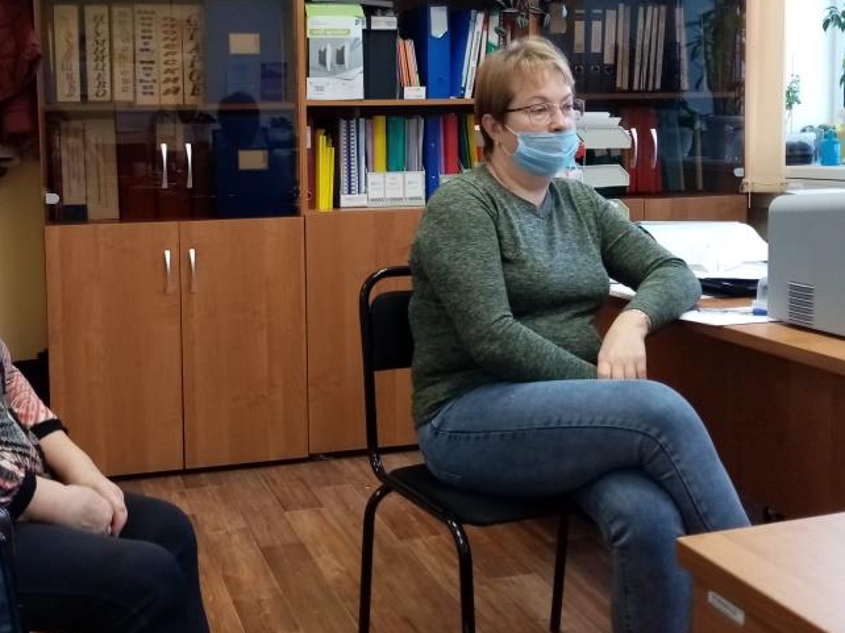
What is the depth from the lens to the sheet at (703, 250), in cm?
206.0
